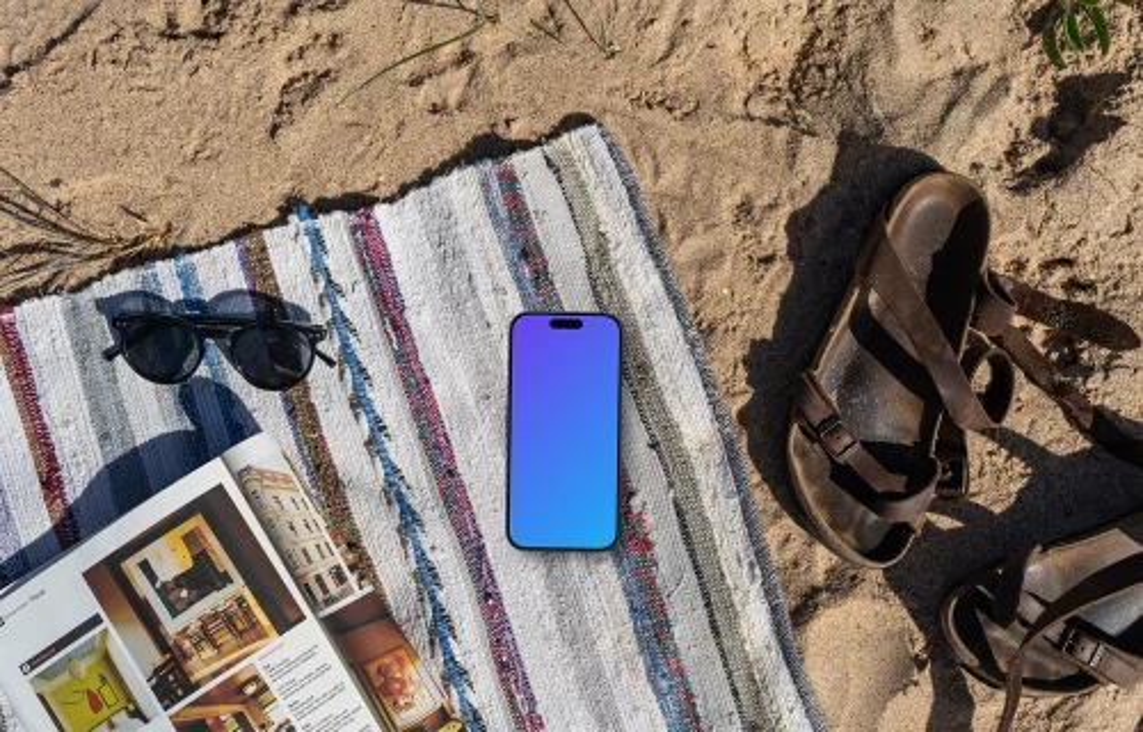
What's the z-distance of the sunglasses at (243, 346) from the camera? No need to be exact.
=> Approximately 35 in.
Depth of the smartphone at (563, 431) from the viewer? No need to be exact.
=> Approximately 35 in.
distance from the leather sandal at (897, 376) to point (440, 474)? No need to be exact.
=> Approximately 12 in.
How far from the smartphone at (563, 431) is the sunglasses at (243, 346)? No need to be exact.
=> Approximately 8 in.
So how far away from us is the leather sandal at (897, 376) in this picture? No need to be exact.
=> Approximately 36 in.
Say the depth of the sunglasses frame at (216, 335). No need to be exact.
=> Approximately 35 in.
